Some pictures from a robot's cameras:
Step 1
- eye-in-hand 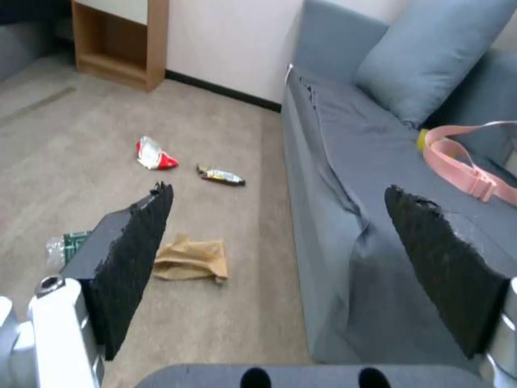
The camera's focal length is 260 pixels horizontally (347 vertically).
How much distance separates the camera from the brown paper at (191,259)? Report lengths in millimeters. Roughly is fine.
about 660 millimetres
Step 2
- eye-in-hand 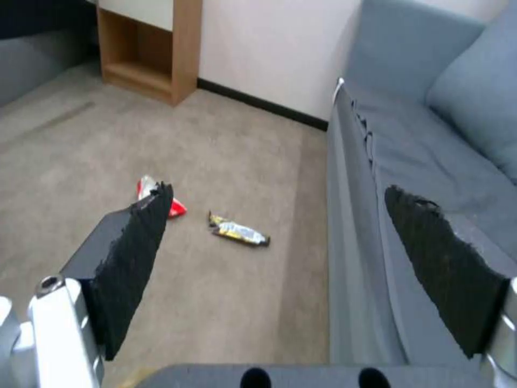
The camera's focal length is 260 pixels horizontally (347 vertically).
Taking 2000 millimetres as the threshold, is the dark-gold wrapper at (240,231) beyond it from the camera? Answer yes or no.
no
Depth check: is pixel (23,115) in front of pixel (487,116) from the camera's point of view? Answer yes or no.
no
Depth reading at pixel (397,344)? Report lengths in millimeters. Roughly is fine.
about 290 millimetres
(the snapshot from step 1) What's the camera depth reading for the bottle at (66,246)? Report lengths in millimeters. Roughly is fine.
about 573 millimetres
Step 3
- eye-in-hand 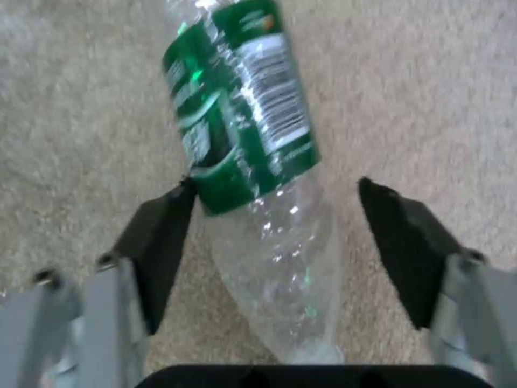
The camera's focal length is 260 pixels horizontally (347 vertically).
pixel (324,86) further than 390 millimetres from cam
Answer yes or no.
no
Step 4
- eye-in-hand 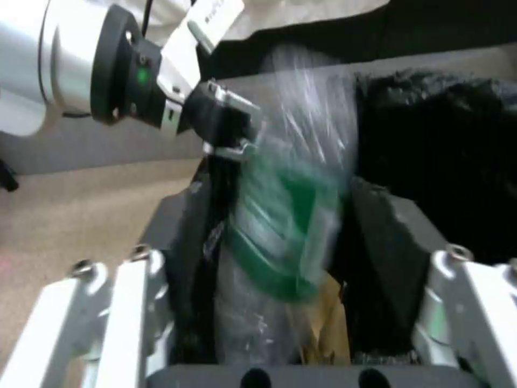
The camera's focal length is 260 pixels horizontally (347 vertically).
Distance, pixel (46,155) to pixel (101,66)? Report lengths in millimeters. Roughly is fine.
about 681 millimetres
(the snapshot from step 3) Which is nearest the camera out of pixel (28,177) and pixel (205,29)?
pixel (205,29)
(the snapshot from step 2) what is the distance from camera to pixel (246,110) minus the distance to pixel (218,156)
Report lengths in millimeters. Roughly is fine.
about 412 millimetres
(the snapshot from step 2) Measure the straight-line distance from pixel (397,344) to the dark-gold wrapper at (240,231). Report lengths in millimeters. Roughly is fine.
about 547 millimetres
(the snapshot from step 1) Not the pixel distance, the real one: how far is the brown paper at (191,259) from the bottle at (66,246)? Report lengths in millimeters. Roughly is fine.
about 273 millimetres
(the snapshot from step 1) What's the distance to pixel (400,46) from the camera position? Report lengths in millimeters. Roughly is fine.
about 1210 millimetres
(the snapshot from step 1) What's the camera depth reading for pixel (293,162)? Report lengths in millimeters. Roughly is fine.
about 1004 millimetres
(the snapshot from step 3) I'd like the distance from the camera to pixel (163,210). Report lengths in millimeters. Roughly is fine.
about 95 millimetres
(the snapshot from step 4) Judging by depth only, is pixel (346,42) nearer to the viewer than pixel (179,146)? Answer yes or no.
yes
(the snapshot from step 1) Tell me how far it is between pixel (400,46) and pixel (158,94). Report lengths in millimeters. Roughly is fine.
about 1284 millimetres
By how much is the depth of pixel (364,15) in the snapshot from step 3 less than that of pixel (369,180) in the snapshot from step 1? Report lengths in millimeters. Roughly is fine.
398 millimetres
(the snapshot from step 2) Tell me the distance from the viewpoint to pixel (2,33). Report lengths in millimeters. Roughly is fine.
about 943 millimetres
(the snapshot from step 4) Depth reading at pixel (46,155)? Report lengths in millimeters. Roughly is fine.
about 689 millimetres
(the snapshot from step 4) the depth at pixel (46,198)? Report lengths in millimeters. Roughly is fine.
about 675 millimetres
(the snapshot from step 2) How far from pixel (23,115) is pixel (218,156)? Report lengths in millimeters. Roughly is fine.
about 747 millimetres
